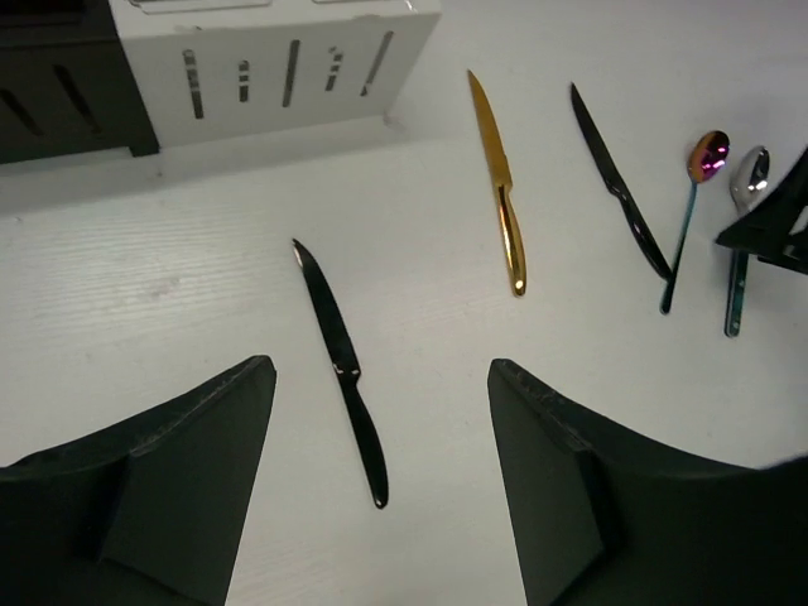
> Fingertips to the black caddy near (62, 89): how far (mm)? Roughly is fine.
260
